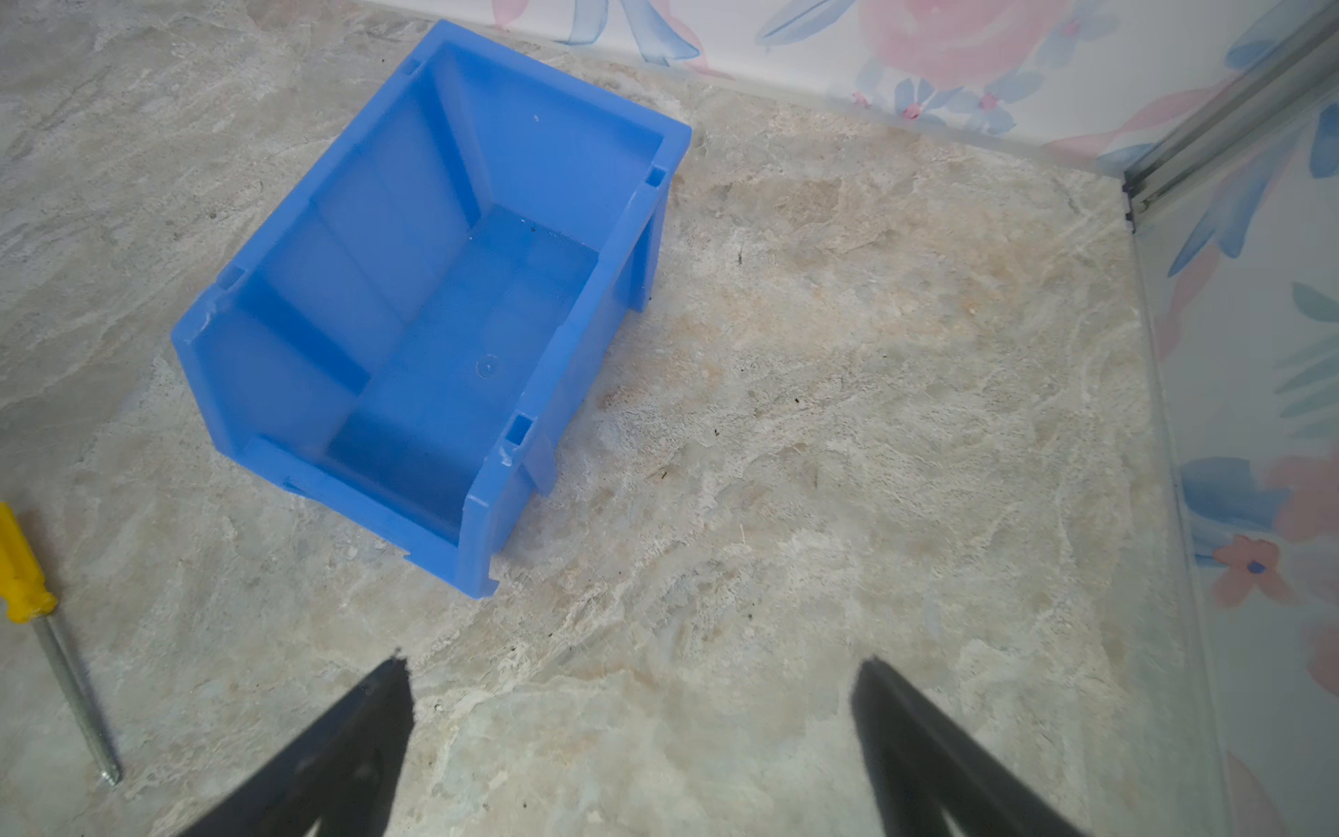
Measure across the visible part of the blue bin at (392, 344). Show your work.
Physical size ~ 23.9 cm
Edge pixels: (313, 498), (553, 69)
Apparent size = sqrt((553 - 313)**2 + (498 - 69)**2) = 492 px
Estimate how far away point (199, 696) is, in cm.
24.8
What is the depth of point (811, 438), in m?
0.31
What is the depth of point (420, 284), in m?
0.32
